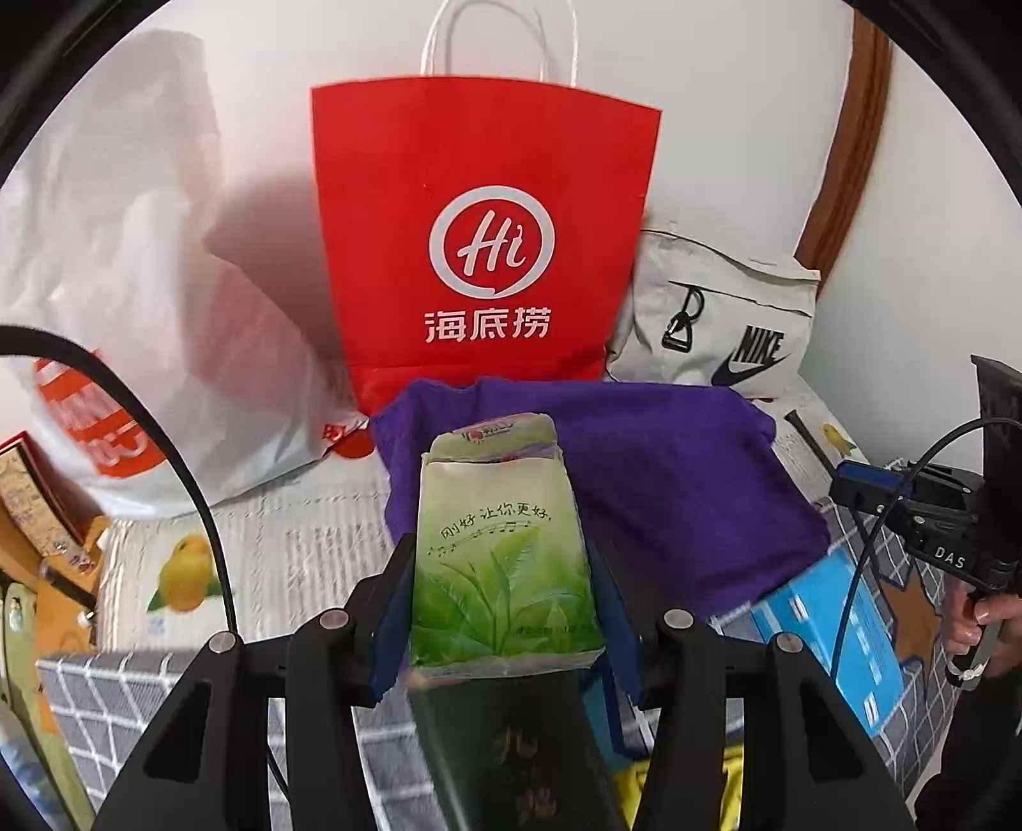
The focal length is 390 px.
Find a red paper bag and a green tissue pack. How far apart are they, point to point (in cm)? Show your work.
Red paper bag: at (480, 224), depth ≈ 22.5 cm
Green tissue pack: at (502, 550), depth ≈ 10.5 cm
Difference across the image ≈ 17.2 cm
Depth difference = 22.5 − 10.5 = 12.0 cm
Straight-line distance = √(difference across the image² + depth difference²) = √(17.2² + 12.0²) = 21.0 cm
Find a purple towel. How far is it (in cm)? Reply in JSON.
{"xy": [671, 480], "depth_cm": 31.5}
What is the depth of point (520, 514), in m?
0.112
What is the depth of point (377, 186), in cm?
19.1
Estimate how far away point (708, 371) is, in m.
0.358
